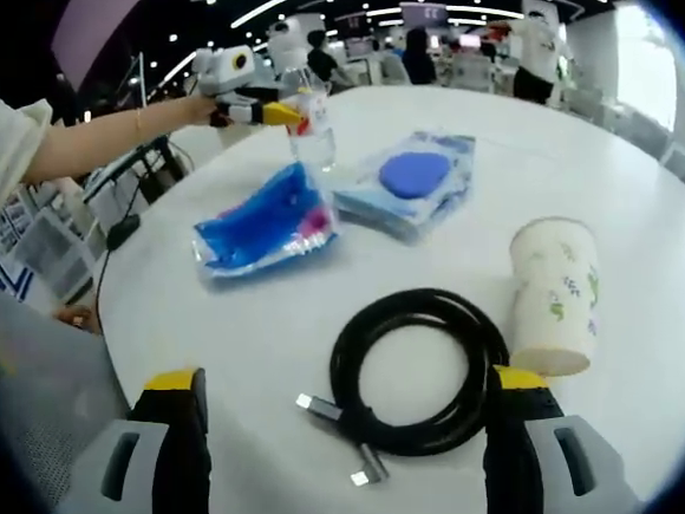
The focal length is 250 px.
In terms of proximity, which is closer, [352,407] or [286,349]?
[352,407]

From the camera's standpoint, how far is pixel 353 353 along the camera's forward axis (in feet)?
0.465

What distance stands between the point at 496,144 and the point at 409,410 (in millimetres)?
406

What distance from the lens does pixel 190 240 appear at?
0.285 metres

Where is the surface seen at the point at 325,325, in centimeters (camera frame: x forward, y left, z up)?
(16.8, 1.2, -4.7)

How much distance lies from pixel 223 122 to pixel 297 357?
33.5cm

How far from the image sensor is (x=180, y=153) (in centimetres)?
150.5

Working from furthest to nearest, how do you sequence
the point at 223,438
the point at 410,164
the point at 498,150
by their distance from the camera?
the point at 498,150
the point at 410,164
the point at 223,438

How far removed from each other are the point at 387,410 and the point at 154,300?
0.259 meters

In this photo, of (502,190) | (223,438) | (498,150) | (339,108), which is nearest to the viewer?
(223,438)

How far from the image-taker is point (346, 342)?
0.148 metres

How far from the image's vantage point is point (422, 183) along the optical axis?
0.253 metres

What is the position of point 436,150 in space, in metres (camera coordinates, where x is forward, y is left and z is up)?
(0.302, -0.127, 0.145)

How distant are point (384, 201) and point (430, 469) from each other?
0.748 ft

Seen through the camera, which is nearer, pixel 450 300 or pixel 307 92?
pixel 450 300

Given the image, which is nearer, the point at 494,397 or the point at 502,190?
the point at 494,397

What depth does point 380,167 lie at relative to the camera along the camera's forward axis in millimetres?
295

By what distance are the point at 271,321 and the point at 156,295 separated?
0.164 meters

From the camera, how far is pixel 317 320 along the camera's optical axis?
172 mm

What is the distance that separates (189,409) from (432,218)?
0.229 m

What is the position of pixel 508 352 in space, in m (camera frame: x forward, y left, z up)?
(0.113, -0.095, -0.054)

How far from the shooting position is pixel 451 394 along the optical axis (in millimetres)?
118

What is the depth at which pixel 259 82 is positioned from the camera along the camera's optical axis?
0.969 feet
